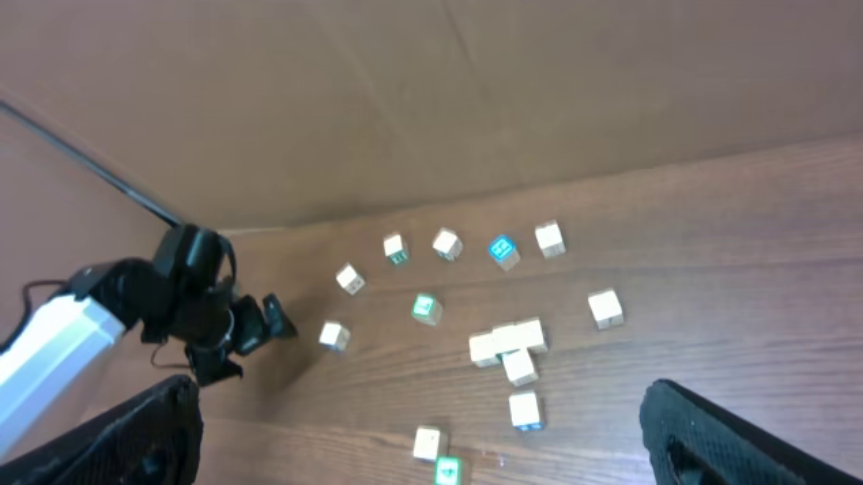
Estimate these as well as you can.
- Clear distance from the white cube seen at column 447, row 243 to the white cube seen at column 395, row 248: 5.2 cm
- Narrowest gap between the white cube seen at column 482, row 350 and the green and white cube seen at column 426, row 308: 7.6 cm
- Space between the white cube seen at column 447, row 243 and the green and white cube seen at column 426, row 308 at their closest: 6.6 cm
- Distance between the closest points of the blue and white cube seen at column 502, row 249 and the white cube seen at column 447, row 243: 5.9 cm
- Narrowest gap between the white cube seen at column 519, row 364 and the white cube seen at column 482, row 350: 1.3 cm
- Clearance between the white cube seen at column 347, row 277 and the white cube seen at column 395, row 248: 5.5 cm
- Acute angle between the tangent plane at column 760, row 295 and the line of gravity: 90 deg
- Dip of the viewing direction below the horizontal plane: 47 deg
